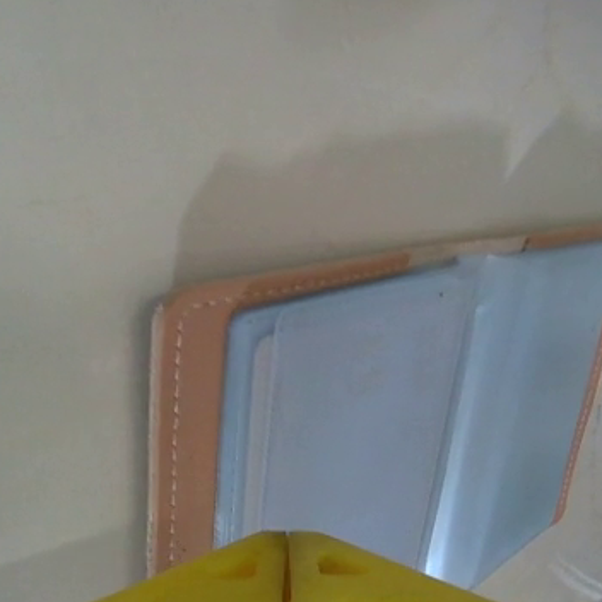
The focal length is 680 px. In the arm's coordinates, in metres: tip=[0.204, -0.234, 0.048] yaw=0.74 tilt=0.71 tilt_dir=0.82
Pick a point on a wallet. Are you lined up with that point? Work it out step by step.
Wallet: pixel (390, 402)
Where the gripper would land if it went straight down: (181, 478)
Error right in the picture ≈ 0.047 m
Error up in the picture ≈ -0.002 m
Picture right, in the arm's axes = (cos(yaw), sin(yaw)) = (cos(0.74), sin(0.74)) = (0.738, 0.674)
Picture up, in the arm's axes = (-sin(yaw), cos(yaw)) = (-0.674, 0.738)
Move = error right × picture right + error up × picture up = 0.047 × (0.738, 0.674) + (-0.002) × (-0.674, 0.738) = (0.036, 0.030) m
New position = tip + move = (0.204, -0.234) + (0.036, 0.030) = (0.240, -0.204) m
Length of the move = √(0.036² + 0.030²) = 0.047 m
Lined up (within 0.02 m)? 0.047 ≥ 0.02, so no
